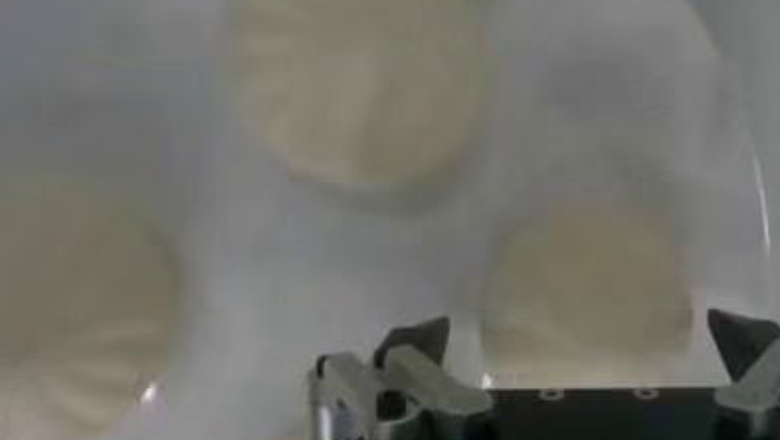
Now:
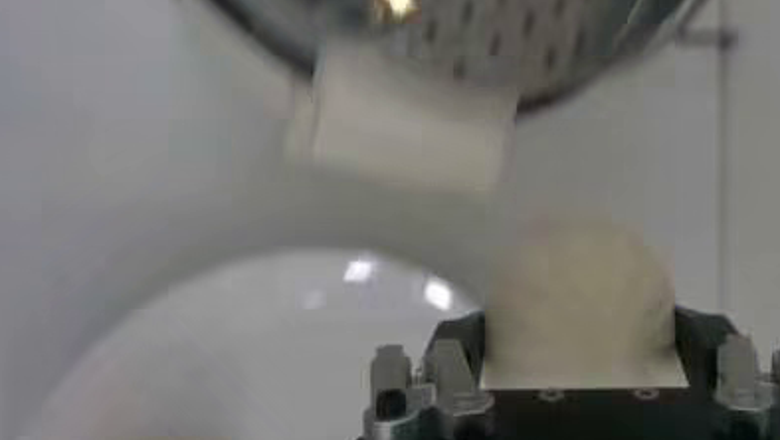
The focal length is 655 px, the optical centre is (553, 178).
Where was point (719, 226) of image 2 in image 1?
out of view
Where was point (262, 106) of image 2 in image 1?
out of view
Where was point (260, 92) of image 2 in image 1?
out of view
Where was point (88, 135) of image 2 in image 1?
out of view
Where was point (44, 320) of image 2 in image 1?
out of view
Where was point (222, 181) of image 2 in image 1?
out of view
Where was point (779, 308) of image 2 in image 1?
out of view
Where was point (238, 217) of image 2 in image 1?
out of view
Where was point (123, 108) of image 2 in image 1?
out of view
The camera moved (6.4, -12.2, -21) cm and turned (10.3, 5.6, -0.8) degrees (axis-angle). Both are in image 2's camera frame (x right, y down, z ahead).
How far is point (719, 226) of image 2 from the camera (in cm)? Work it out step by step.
Same point in image 1: out of view, so can't triangulate
Estimated depth ≈ 58.3 cm
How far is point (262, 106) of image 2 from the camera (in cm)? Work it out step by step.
Same point in image 1: out of view, so can't triangulate
Estimated depth ≈ 42.6 cm
